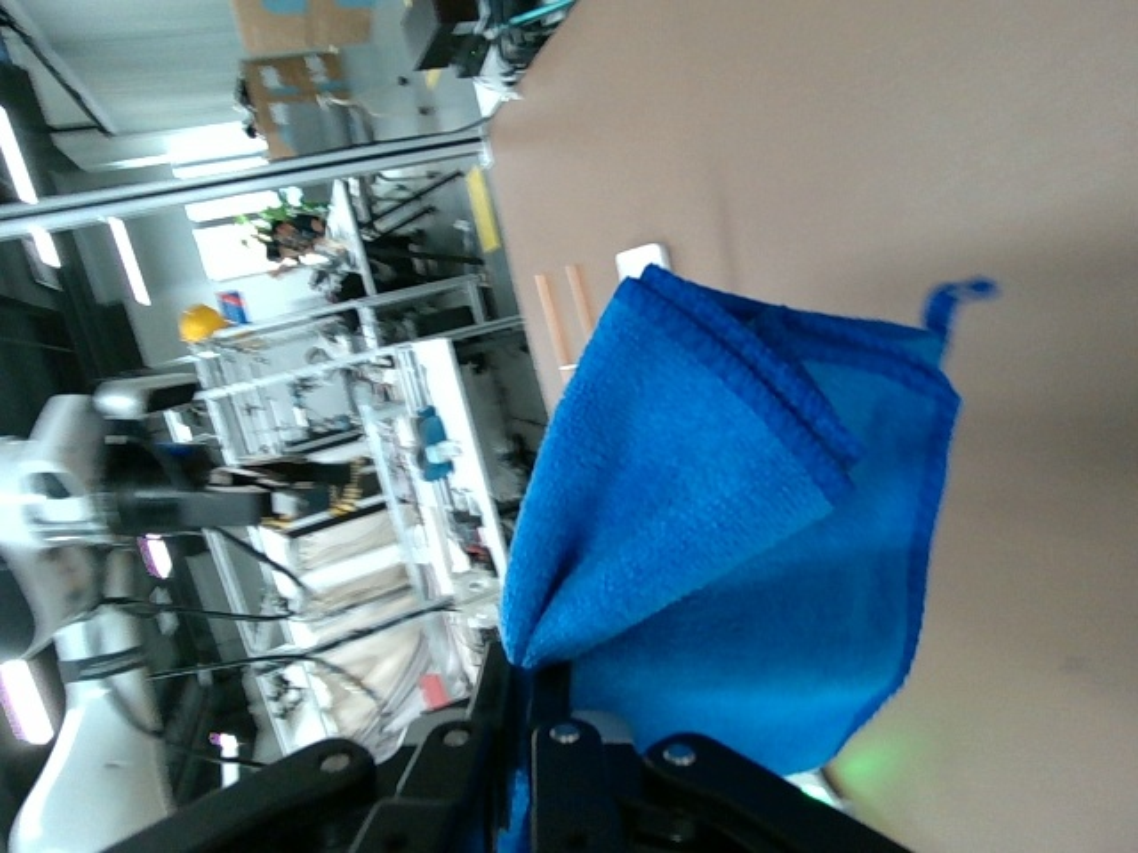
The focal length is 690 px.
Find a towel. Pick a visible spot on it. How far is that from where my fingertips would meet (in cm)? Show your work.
Where the fingertips would meet: pixel (528, 679), depth ≈ 16.4 cm
Towel: pixel (724, 537), depth ≈ 14.6 cm
Ahead = object depth - fingertip depth = 14.6 - 16.4 = -1.8 cm
Right of the fingertips ≈ 4.3 cm
Down from the fingertips ≈ -3.7 cm
Total distance = sqrt(ahead^2 + right^2 + down^2) = sqrt((-1.8)^2 + 4.3^2 + (-3.7)^2) = 6.0 cm
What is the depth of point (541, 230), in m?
1.177
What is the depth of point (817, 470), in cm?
13.9
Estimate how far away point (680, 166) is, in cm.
74.5
